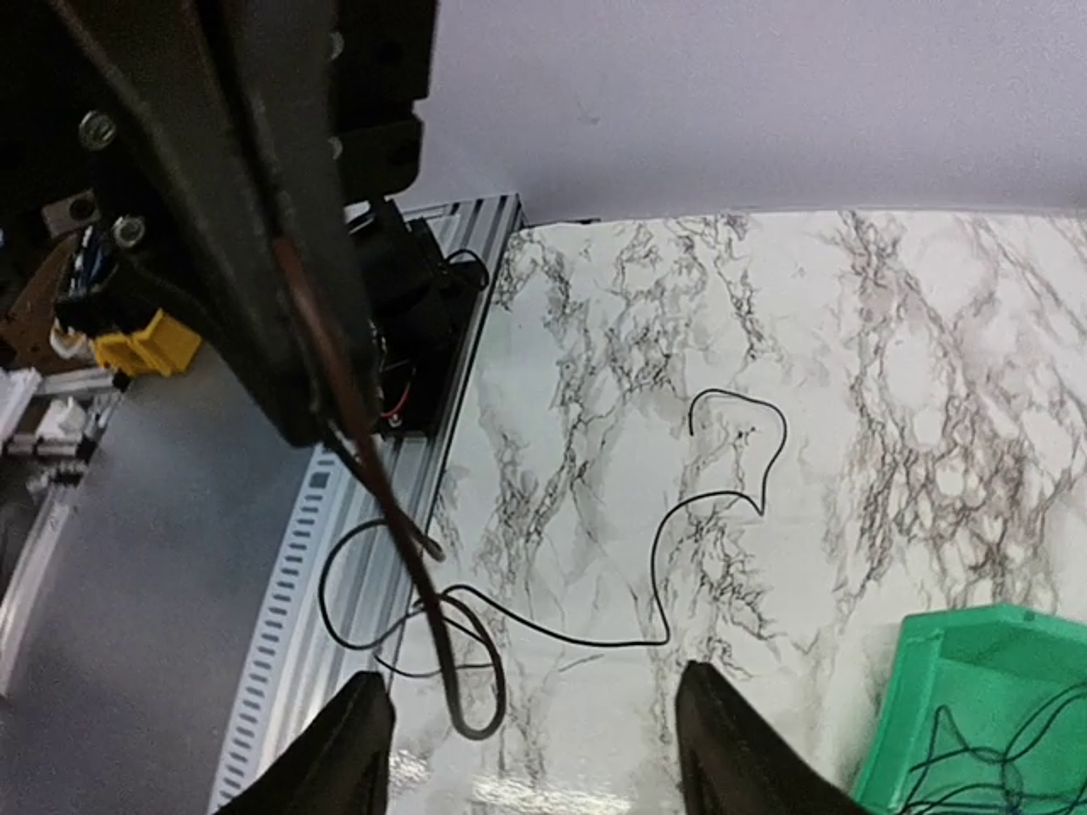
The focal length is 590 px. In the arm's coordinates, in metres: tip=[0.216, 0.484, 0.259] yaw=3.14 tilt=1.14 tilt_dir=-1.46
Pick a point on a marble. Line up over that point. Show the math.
Marble: at (580, 713)
Spot straight below the gripper: (639, 762)
Gap right in the picture ~ -0.032 m
Gap up in the picture ~ 0.032 m
Picture right, in the arm's axes = (cos(yaw), sin(yaw)) = (cos(3.14), sin(3.14)) = (-1.000, 0.002)
Picture up, in the arm's axes = (-sin(yaw), cos(yaw)) = (-0.002, -1.000)
Move = gap right * picture right + gap up * picture up = -0.032 * (-1.000, 0.002) + 0.032 * (-0.002, -1.000) = (0.032, -0.032) m
New position = tip + move = (0.216, 0.484) + (0.032, -0.032) = (0.248, 0.452) m
Distance to move = sqrt(0.032**2 + (-0.032)**2) = 0.045 m
Already lined up (within 0.02 m)? 0.045 >= 0.02, so no
